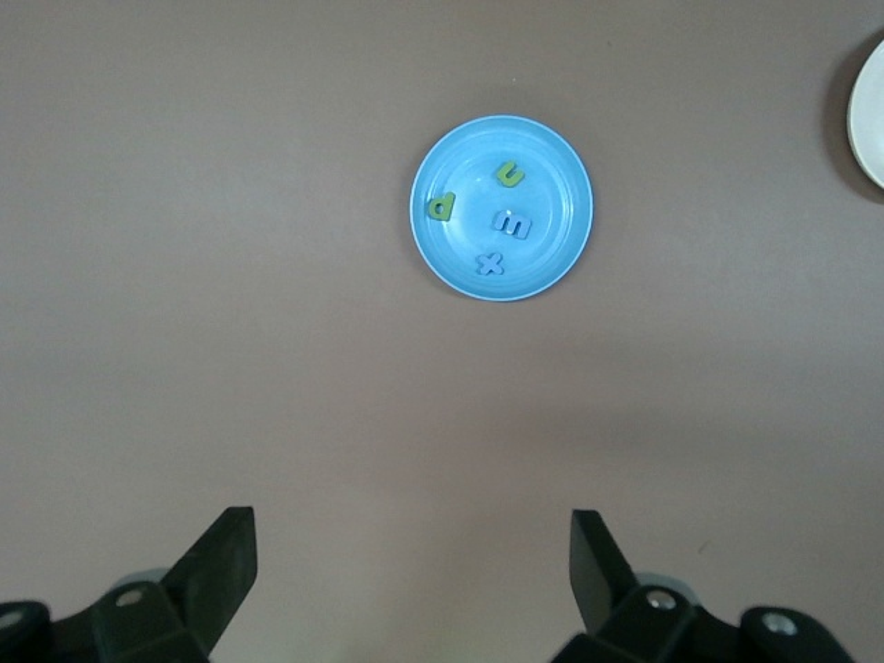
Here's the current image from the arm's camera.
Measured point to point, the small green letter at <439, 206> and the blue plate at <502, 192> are 7 cm apart.
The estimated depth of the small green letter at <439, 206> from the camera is 60 cm.
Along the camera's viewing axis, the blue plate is 60 cm out.
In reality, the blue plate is 20 cm wide.
